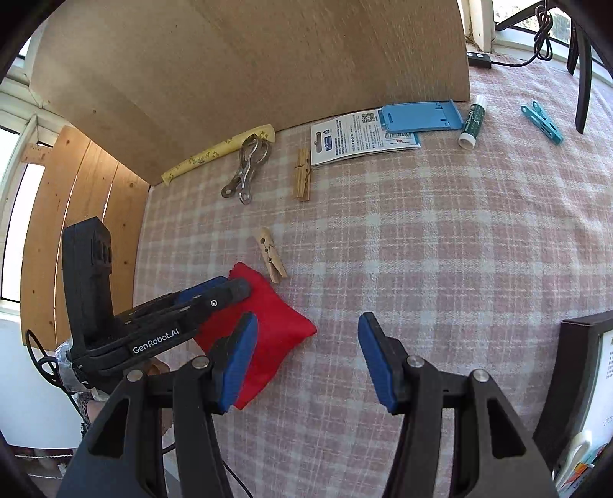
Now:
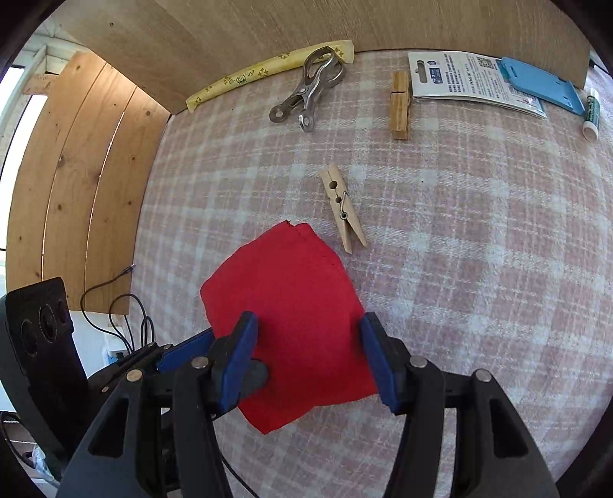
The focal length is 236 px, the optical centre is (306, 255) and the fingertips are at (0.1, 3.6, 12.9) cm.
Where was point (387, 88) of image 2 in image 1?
[296, 161]
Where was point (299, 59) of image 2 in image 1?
[238, 143]
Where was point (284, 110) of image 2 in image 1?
[231, 188]
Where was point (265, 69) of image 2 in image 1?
[217, 152]
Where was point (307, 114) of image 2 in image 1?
[245, 191]
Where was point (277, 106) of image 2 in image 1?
[226, 186]
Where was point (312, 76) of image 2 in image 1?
[247, 160]
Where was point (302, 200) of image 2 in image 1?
[247, 253]
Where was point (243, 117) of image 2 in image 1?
[206, 192]
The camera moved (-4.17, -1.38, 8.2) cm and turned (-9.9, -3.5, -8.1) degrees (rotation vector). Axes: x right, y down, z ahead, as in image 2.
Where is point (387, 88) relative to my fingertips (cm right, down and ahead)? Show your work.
Match in image 1: (296, 161)
Lens distortion: too large to triangulate
Depth ≈ 14.2 cm
Right of the camera ≈ 6.3 cm
Down from the camera ≈ -13.1 cm
Offset = (right, down, depth) - fingertips = (6.3, -13.1, 14.2) - (0.1, 3.6, 12.9) = (6.2, -16.7, 1.3) cm
Between the fingers? no
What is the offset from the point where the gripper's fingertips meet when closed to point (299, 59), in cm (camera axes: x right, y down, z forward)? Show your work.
Match in image 1: (238, 143)
Lens distortion: too large to triangulate
Depth ≈ 16.5 cm
Right of the camera ≈ -0.7 cm
Down from the camera ≈ -18.5 cm
Offset = (right, down, depth) - fingertips = (-0.7, -18.5, 16.5) - (0.1, 3.6, 12.9) = (-0.8, -22.1, 3.6) cm
Between the fingers? no
